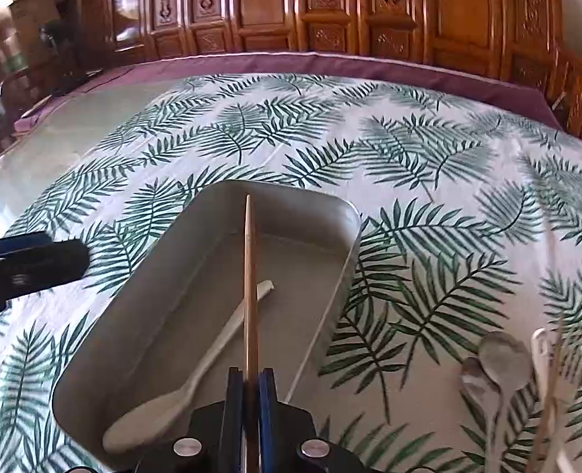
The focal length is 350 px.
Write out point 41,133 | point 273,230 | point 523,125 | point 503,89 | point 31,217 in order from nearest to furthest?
1. point 273,230
2. point 31,217
3. point 523,125
4. point 41,133
5. point 503,89

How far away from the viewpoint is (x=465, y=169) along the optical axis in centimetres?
35.0

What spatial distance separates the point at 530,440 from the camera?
0.502ft

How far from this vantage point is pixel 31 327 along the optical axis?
238 mm

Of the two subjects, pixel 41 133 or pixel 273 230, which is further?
pixel 41 133

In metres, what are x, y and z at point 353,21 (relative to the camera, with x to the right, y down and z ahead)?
(0.234, -0.751, 1.026)

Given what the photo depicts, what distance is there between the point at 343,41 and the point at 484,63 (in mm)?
484

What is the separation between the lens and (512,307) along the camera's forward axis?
22.4 centimetres

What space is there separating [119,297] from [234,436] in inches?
5.67

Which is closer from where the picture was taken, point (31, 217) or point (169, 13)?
point (31, 217)

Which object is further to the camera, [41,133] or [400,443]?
[41,133]

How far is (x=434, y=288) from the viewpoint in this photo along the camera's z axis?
24.3 cm

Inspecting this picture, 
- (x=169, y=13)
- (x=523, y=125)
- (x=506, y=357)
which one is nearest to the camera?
(x=506, y=357)

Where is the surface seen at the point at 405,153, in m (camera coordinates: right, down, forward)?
(0.132, -0.098, 0.376)

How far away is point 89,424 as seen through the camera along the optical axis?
0.159 metres

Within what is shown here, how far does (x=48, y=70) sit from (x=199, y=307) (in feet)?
5.846

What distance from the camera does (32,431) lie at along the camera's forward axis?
17.0 centimetres

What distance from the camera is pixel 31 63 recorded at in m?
1.223

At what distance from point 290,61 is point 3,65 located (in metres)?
1.469

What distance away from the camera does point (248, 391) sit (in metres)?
0.108

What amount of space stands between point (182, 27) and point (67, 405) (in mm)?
1534

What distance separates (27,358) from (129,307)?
0.424 feet

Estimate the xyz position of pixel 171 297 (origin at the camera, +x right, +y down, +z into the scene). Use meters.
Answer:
(-0.087, 0.043, 0.240)
